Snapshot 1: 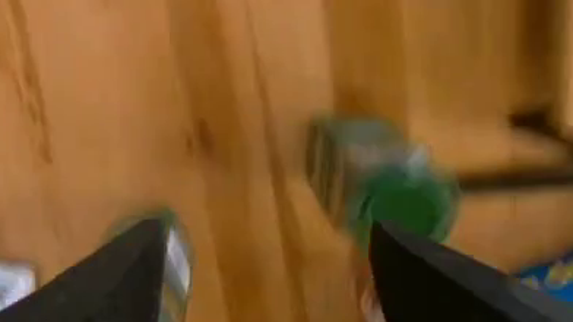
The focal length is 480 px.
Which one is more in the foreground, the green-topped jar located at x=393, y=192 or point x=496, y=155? the green-topped jar located at x=393, y=192
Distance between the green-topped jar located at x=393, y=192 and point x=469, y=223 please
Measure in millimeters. around 152 mm
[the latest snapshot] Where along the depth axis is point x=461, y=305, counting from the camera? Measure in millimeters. around 76 mm
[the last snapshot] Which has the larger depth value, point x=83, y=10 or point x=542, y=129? point x=542, y=129
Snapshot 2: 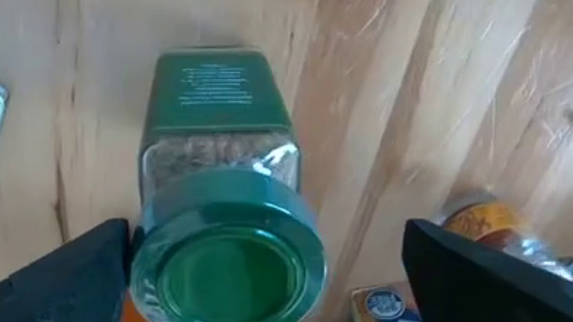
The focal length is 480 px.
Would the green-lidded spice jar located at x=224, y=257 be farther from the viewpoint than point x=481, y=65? no
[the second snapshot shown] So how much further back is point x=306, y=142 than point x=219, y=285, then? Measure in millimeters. around 111 mm
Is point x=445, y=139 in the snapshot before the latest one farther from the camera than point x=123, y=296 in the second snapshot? yes
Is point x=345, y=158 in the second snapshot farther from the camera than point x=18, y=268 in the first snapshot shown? no
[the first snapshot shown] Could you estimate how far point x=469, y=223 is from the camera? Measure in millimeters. around 319 mm
